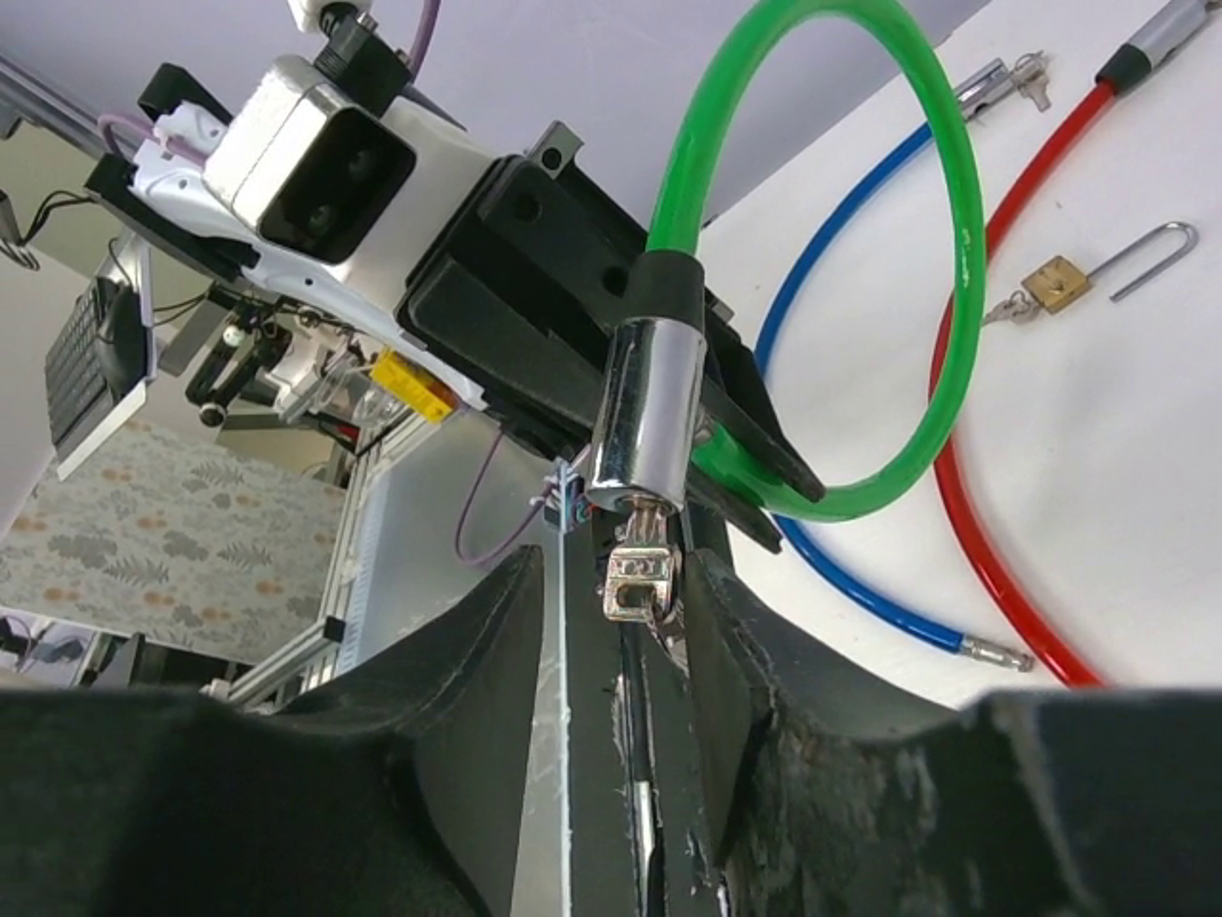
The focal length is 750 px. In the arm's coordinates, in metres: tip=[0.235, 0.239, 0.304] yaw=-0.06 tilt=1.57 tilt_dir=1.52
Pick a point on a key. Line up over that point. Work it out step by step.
Key: pixel (636, 574)
Going straight down, the gripper lands at: (636, 573)
Gap right in the image ≈ -0.001 m
Gap up in the image ≈ 0.001 m
Image right, in the arm's axes = (cos(yaw), sin(yaw)) = (cos(-0.06), sin(-0.06)) = (0.998, -0.060)
Image up, in the arm's axes = (-sin(yaw), cos(yaw)) = (0.060, 0.998)
Move = gap right × image right + gap up × image up = -0.001 × (0.998, -0.060) + 0.001 × (0.060, 0.998) = (-0.001, 0.001) m
Target = tip + move = (0.235, 0.239) + (-0.001, 0.001) = (0.234, 0.240) m
Distance to move = √((-0.001)² + 0.001²) = 0.001 m
Lined up before moving (within 0.02 m)? 0.001 < 0.02, so yes
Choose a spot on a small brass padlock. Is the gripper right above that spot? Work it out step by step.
Small brass padlock: pixel (1051, 289)
Going straight down, the gripper lands at: (636, 573)
Gap right in the image ≈ 0.091 m
Gap up in the image ≈ 0.283 m
Image right, in the arm's axes = (cos(yaw), sin(yaw)) = (cos(-0.06), sin(-0.06)) = (0.998, -0.060)
Image up, in the arm's axes = (-sin(yaw), cos(yaw)) = (0.060, 0.998)
Move = gap right × image right + gap up × image up = 0.091 × (0.998, -0.060) + 0.283 × (0.060, 0.998) = (0.108, 0.277) m
Target = tip + move = (0.235, 0.239) + (0.108, 0.277) = (0.343, 0.516) m
Distance to move = √(0.108² + 0.277²) = 0.297 m
Lined up (within 0.02 m)? 0.297 ≥ 0.02, so no
